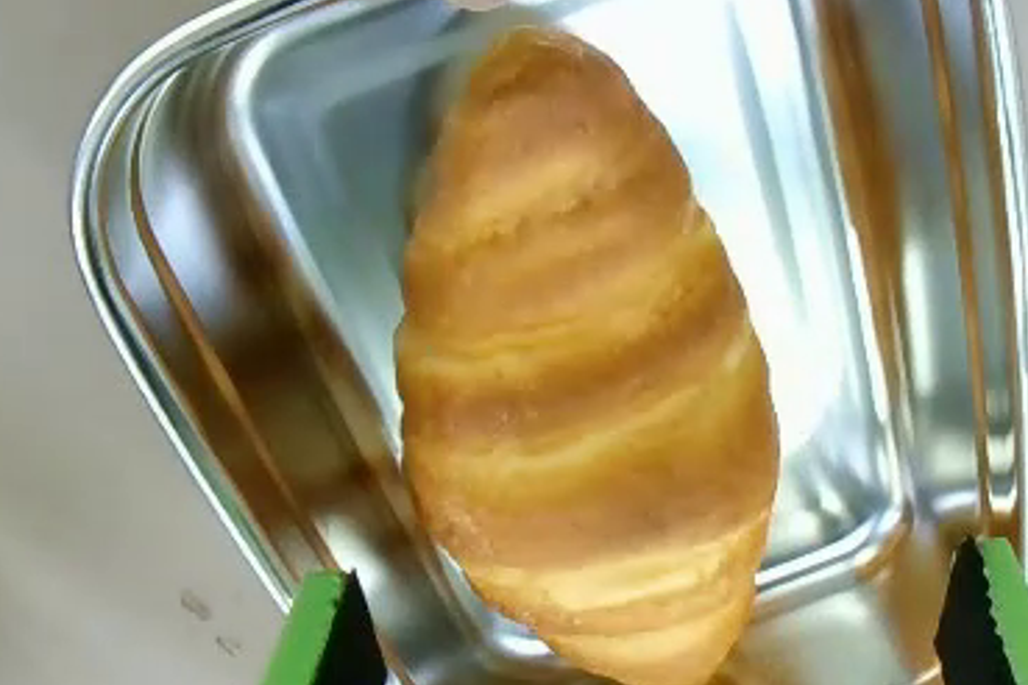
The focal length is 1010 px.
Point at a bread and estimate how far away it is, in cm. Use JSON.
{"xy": [586, 360], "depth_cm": 15.2}
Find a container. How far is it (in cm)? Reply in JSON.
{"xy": [990, 187], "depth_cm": 14.2}
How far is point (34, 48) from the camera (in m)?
0.154
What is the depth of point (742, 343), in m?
0.161
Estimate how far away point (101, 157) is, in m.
0.114
